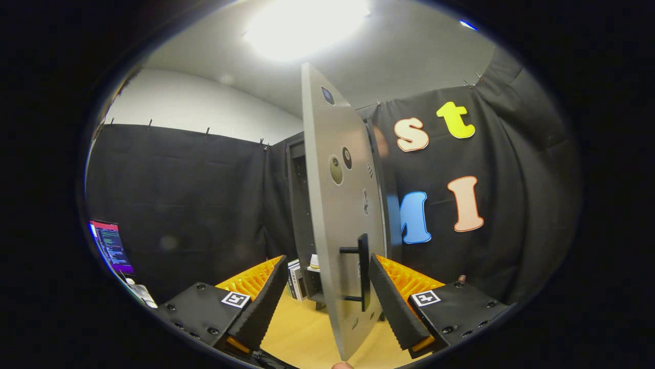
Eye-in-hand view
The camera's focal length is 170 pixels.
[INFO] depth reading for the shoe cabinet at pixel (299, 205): 68 centimeters
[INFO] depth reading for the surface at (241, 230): 104 centimeters
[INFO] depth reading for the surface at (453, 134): 64 centimeters
